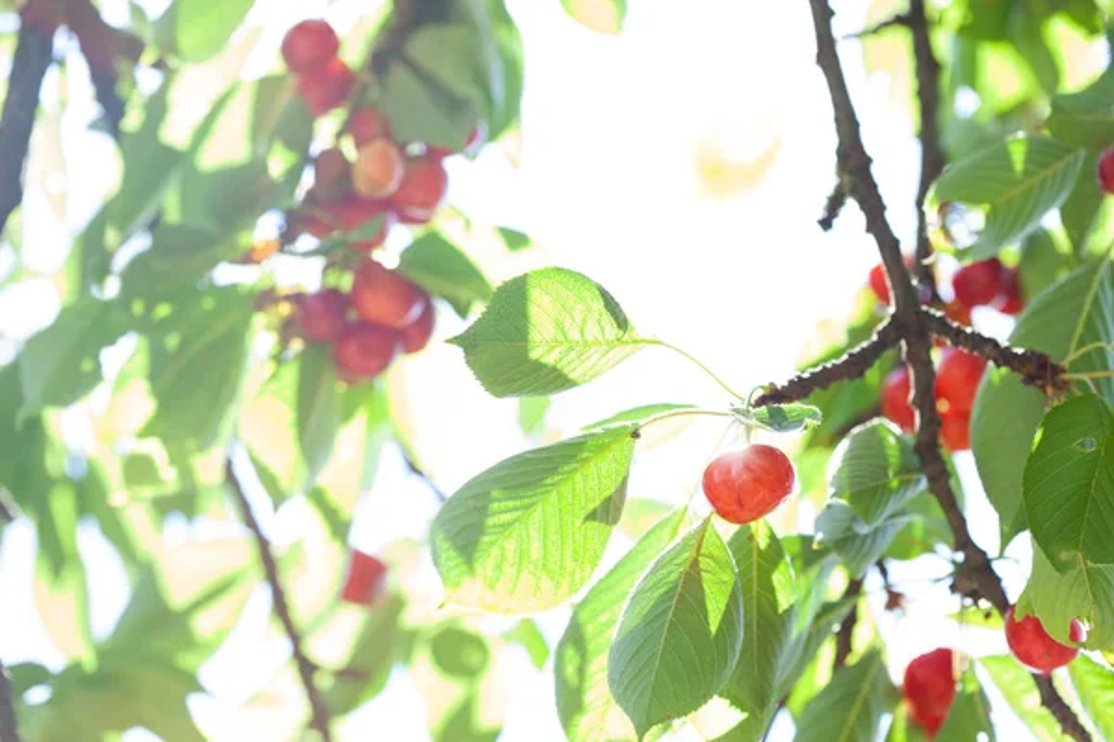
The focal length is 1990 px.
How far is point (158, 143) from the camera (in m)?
0.678
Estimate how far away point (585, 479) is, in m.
0.474
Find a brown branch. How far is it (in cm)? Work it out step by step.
Pixel: (834, 368)
Opposite edges: (754, 405), (899, 334)
Apparent size = √((899 − 754)² + (405 − 334)²) = 161 px
Actual size ≈ 4.1 cm
Depth = focal length × actual size ÷ apparent size = 1990 × 4.1 ÷ 161 = 50.7 cm
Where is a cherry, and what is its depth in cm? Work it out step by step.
Pixel: (749, 483)
Opposite edges: (708, 498), (791, 466)
Apparent size = √((791 − 708)² + (498 − 466)²) = 89 px
Actual size ≈ 2.1 cm
Depth = focal length × actual size ÷ apparent size = 1990 × 2.1 ÷ 89 = 47.0 cm
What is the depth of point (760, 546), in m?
0.500
